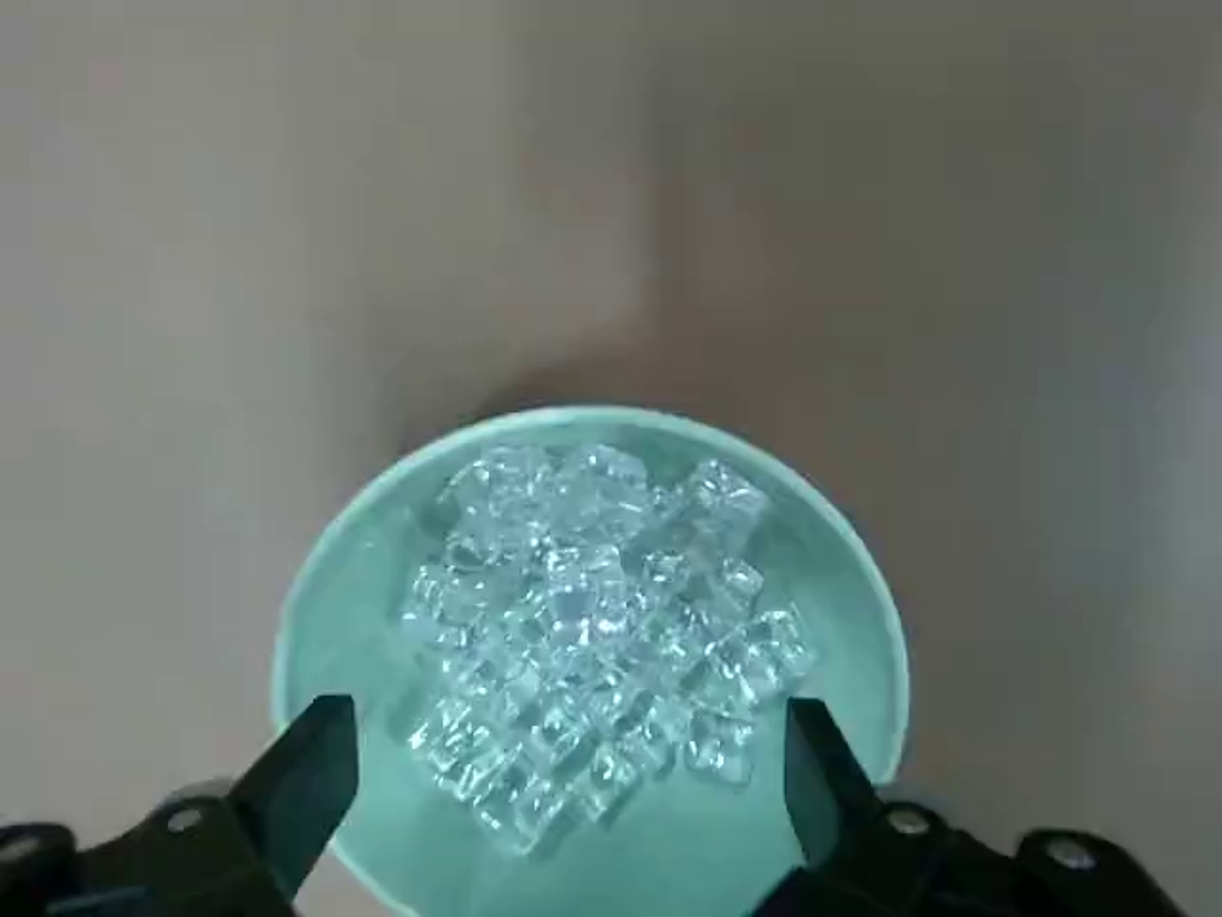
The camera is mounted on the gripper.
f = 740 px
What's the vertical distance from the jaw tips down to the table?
5.5 cm.

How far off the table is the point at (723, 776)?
2.6 cm.

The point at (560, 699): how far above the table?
1.8 cm.

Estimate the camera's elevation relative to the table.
19.5 cm.

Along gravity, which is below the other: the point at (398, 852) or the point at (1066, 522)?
The point at (1066, 522).

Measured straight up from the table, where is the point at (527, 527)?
1.7 cm.

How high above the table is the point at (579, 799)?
2.2 cm.

